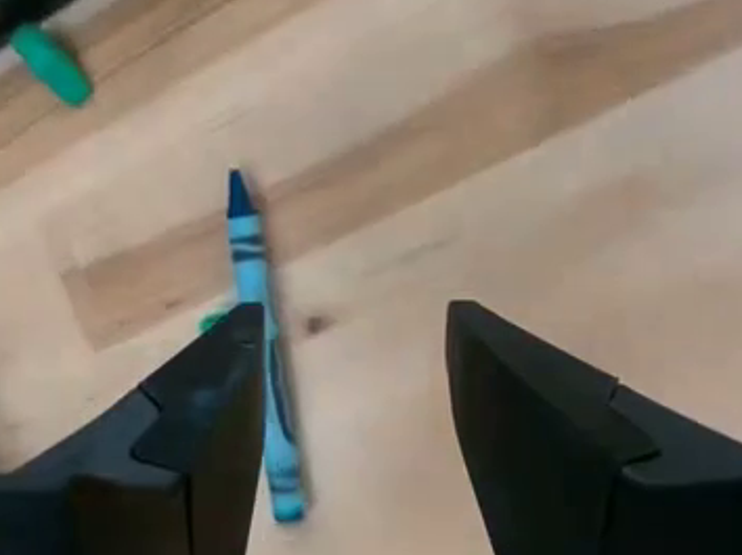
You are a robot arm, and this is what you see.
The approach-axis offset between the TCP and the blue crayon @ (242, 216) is 7 cm.
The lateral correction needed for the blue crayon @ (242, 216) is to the left.
